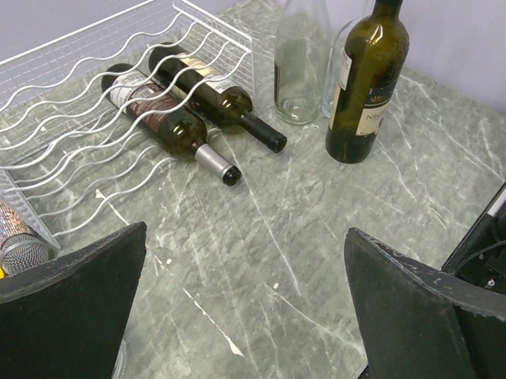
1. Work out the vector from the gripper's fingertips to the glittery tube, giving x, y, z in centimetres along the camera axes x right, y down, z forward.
-31.6, 2.6, 28.3
